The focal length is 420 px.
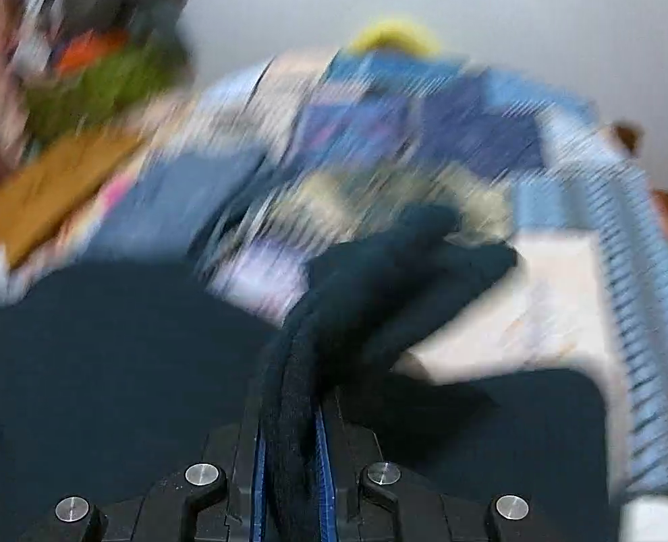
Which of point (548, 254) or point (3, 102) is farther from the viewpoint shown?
point (3, 102)

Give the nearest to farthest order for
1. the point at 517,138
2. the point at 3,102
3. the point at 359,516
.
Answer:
the point at 359,516 < the point at 517,138 < the point at 3,102

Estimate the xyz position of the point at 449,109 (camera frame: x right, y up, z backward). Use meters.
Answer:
(0.186, 0.255, -0.610)

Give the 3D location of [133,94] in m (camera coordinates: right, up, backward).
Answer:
(-0.792, 0.737, -1.448)

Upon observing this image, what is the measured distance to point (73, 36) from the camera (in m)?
1.225

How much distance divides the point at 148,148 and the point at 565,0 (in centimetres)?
135.2

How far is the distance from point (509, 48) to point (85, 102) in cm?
158.1

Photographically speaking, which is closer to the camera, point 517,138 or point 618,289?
point 618,289

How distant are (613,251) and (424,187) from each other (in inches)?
8.37

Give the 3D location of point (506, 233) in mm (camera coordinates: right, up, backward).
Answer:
(174, 39, -395)

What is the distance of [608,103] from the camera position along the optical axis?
1.184 meters

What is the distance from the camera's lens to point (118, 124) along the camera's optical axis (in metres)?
0.986

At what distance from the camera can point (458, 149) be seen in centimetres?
55.5

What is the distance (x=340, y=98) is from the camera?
68.7 cm

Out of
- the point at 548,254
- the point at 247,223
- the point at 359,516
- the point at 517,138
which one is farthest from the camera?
the point at 517,138

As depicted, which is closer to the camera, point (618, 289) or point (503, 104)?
point (618, 289)

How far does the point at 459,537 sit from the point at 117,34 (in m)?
1.793

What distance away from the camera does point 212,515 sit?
0.065 meters

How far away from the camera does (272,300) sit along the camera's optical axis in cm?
32.5

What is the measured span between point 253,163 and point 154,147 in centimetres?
30.9

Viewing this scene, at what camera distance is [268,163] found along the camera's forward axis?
20.15 inches

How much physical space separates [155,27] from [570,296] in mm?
1720

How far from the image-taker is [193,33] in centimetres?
150.7
